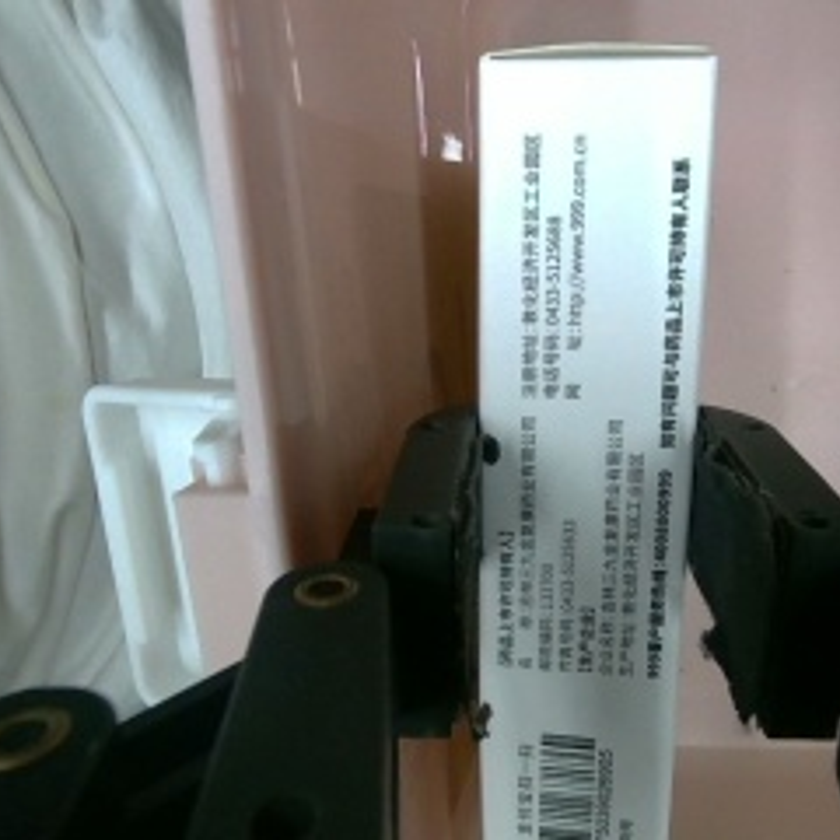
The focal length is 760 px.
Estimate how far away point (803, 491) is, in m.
0.078
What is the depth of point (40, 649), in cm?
23.4
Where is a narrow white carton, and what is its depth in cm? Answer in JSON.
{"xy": [596, 110], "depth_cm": 8.4}
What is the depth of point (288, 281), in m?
0.076
